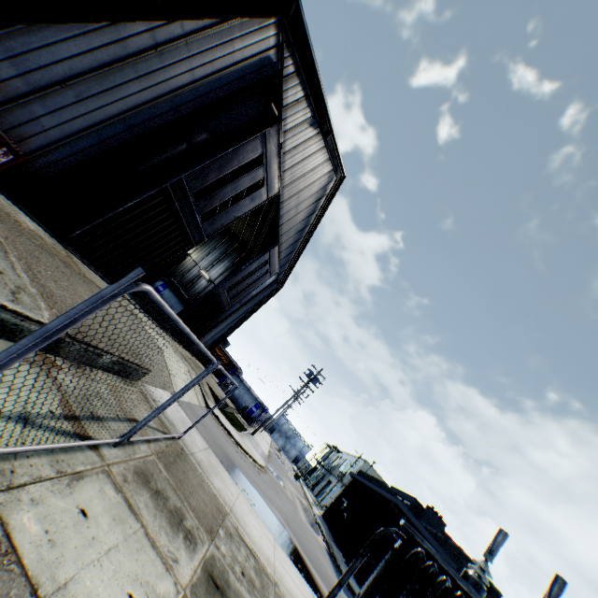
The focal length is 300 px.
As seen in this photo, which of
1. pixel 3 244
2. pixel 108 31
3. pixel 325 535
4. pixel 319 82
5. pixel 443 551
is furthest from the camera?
pixel 325 535

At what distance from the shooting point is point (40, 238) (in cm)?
855

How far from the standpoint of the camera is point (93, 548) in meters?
3.27

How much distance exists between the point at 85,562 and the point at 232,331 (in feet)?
91.7

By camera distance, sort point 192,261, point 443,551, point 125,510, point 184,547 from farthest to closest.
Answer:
point 192,261 → point 443,551 → point 184,547 → point 125,510

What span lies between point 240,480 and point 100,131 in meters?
13.8

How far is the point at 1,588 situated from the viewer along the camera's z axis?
7.41ft

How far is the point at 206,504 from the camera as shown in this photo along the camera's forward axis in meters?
6.94

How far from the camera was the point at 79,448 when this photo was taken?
428cm

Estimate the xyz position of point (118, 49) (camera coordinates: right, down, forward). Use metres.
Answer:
(-4.89, -6.73, 8.09)

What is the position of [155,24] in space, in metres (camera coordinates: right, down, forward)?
(-3.96, -7.57, 8.25)

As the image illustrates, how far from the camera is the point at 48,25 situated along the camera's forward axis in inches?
271

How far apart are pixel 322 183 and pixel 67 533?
71.5 ft

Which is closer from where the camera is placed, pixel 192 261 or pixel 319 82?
pixel 319 82

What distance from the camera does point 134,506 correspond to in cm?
444

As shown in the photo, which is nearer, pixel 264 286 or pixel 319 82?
pixel 319 82

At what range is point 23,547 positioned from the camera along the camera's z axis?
2.62 m

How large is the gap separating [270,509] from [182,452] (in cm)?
831

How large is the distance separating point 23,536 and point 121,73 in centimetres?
1068

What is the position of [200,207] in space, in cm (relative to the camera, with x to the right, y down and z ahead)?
(-477, -440, 1445)

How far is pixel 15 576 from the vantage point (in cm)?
240

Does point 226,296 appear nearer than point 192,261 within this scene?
Yes

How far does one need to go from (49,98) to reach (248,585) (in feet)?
40.6
